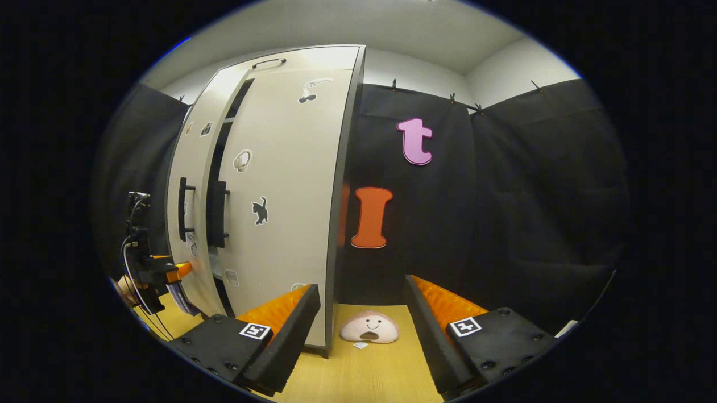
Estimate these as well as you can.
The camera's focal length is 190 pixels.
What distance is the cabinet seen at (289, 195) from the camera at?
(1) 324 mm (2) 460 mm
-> (1)
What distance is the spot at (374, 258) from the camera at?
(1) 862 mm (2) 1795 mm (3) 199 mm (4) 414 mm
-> (1)
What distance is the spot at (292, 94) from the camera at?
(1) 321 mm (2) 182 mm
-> (1)
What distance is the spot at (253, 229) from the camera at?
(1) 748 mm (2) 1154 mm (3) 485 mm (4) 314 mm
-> (4)
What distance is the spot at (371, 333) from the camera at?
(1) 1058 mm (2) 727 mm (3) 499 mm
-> (3)
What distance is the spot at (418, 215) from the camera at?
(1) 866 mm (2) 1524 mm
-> (1)
